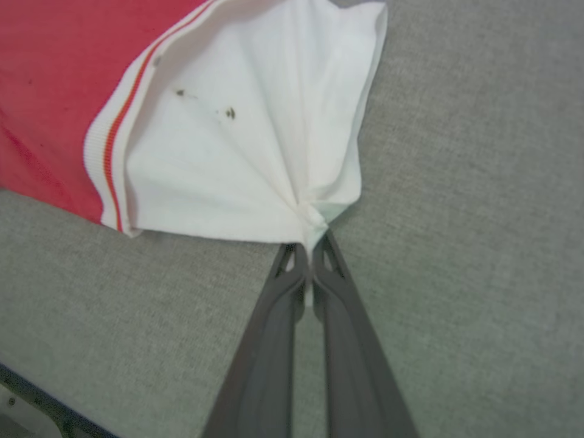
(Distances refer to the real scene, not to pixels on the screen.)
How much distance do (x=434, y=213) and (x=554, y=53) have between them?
102mm

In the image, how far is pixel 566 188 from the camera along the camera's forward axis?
0.420 ft

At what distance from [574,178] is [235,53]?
169 mm

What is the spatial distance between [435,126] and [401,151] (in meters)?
0.020

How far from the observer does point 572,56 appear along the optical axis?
13.6cm

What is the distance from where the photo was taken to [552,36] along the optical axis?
138 mm

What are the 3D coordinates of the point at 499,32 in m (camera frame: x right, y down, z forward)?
(0.102, -0.092, 0.138)

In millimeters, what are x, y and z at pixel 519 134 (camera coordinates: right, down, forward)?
(107, -40, 132)

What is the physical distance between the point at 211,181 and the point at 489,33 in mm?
152

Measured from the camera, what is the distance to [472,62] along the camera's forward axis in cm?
13.6

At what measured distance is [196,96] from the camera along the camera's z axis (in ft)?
0.465

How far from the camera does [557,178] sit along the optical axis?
0.129 meters

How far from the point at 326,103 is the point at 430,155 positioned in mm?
56

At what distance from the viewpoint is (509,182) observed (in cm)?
13.3

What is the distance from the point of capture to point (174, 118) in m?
0.140

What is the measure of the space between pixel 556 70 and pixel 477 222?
86 mm

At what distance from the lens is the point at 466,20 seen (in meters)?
0.139

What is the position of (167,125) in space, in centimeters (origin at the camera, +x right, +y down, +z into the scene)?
(-5.7, -4.4, 14.0)
